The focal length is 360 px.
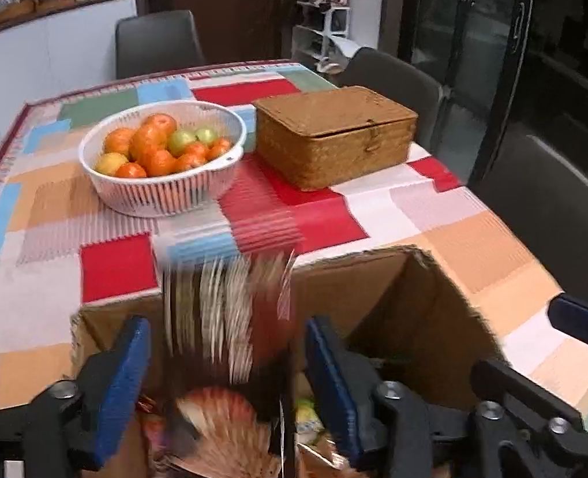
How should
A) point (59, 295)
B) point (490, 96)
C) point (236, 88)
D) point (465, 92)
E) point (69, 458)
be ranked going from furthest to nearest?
point (465, 92)
point (490, 96)
point (236, 88)
point (59, 295)
point (69, 458)

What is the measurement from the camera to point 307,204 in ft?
1.649

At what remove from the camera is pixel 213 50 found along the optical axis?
83.17 inches

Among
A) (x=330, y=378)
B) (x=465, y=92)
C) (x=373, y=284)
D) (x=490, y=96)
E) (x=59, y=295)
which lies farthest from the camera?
(x=465, y=92)

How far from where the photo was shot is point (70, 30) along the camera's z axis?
49.42 inches

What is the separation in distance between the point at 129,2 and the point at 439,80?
1591 mm

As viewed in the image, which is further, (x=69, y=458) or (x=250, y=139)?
(x=250, y=139)

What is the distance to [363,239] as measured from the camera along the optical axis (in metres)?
0.467

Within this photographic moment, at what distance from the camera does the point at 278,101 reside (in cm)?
55.4

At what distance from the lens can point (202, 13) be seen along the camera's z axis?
1.904 metres

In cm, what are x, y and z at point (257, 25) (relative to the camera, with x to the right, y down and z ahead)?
(-19.1, -145.6, 211.3)

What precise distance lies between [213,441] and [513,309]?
0.441 meters

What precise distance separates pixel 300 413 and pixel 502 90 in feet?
4.978

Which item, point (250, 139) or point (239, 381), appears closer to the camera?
point (239, 381)

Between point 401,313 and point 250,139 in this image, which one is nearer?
point 401,313

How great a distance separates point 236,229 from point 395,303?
0.246m

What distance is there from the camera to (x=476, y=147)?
151.3 cm

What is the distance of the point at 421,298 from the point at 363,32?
202.2cm

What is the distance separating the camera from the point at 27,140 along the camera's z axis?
62.4 centimetres

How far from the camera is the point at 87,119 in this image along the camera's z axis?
0.702 meters

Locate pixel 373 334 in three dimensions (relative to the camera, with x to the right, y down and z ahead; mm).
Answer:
(74, 85, 308)

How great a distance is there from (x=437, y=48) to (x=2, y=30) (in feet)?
7.140

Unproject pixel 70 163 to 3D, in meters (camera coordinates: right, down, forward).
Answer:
(-0.410, -0.142, 0.555)
